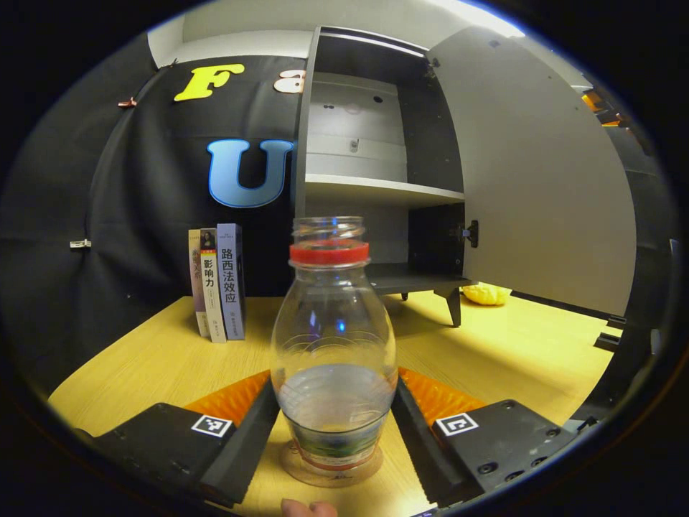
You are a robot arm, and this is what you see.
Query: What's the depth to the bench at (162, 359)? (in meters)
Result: The depth is 0.269 m.
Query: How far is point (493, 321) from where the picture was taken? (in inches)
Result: Its depth is about 19.8 in.
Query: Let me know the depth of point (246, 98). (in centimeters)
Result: Point (246, 98) sits about 64.9 cm away.
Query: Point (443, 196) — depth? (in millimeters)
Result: 410 mm.
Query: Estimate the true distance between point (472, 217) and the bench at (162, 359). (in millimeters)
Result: My estimate is 674 mm.
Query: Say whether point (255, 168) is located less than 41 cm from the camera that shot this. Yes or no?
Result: no
